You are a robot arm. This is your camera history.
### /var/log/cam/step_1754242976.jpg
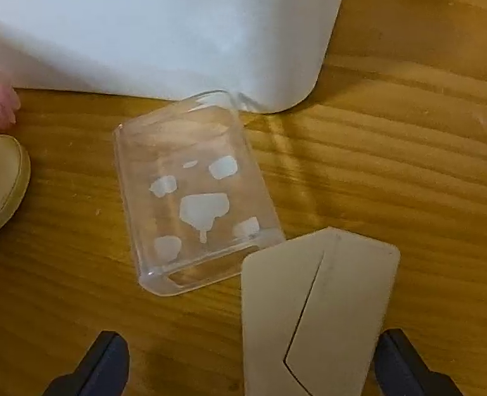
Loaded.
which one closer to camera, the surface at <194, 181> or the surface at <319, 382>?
surface at <319, 382>
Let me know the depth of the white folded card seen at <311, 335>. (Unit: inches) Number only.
3.9
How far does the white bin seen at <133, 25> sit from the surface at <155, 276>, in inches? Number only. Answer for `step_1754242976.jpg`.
3.4
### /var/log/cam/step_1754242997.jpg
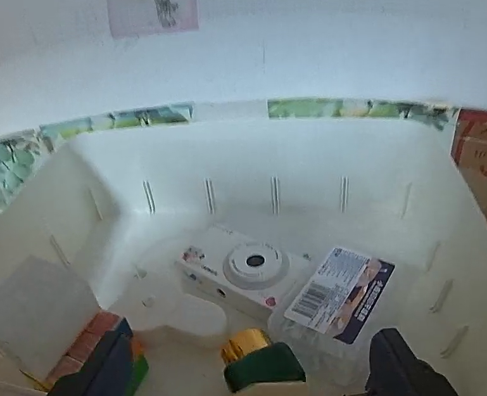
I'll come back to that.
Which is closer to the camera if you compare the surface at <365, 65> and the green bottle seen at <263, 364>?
green bottle seen at <263, 364>
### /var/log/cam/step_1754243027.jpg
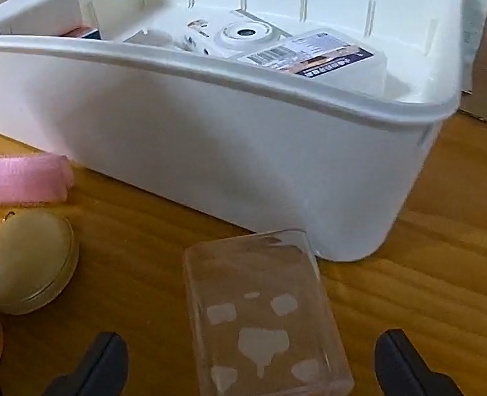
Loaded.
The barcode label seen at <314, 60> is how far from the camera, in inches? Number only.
8.2
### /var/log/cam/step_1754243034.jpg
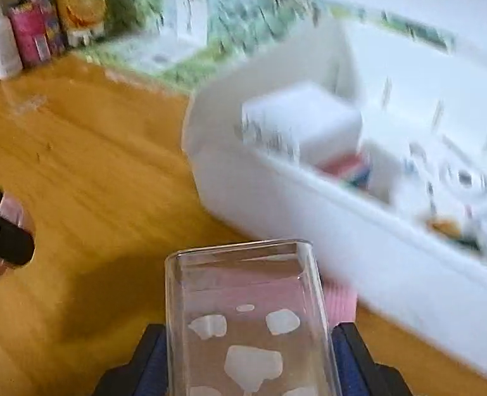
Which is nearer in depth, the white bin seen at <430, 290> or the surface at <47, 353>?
white bin seen at <430, 290>
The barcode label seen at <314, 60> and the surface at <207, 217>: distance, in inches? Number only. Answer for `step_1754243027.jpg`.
4.2
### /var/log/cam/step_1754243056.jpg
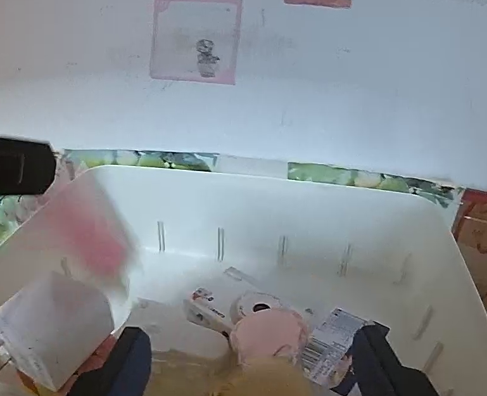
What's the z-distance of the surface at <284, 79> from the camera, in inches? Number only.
11.6
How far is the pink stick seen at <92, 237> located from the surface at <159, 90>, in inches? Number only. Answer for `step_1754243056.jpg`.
5.8
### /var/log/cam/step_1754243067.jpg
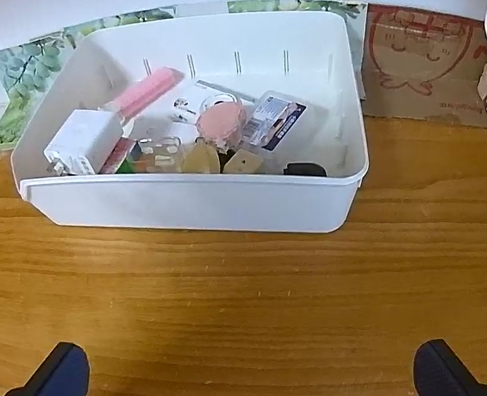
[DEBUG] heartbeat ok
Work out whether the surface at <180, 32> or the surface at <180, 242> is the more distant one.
surface at <180, 32>
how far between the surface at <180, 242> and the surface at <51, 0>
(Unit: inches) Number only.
13.6
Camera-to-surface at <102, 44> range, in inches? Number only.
17.6
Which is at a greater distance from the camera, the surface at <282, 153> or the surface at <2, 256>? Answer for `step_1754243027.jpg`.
surface at <2, 256>
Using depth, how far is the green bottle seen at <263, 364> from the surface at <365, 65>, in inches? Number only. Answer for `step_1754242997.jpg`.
8.7
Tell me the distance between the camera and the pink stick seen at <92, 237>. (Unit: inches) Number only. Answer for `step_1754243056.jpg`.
13.6
